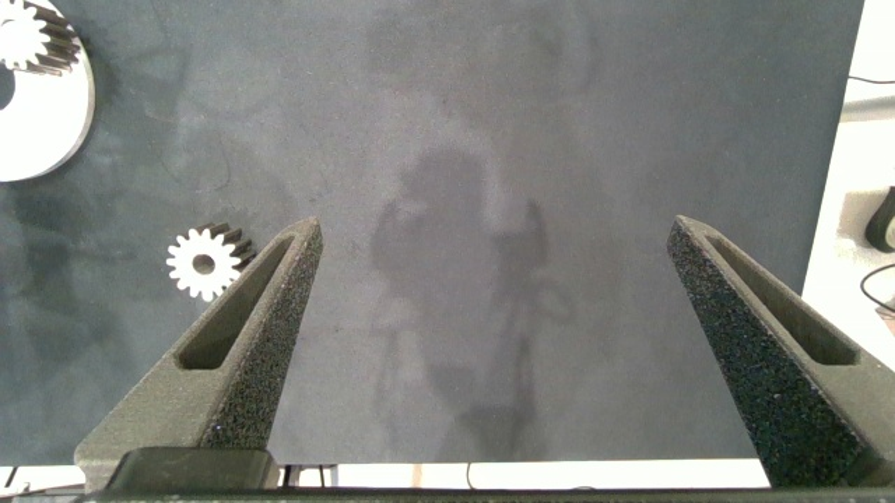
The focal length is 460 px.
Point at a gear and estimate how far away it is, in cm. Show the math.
Position in the image: (213, 253)
Edge pixels: (177, 286), (235, 229)
Apparent size = √((235 − 177)² + (286 − 229)²) = 81 px
Real size ≈ 5.4 cm
Distance from the camera = focal length × real size ÷ apparent size = 460 × 5.4 ÷ 81 = 30.7 cm
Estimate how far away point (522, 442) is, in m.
0.39
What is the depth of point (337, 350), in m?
0.36
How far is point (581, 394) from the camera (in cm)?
38.1
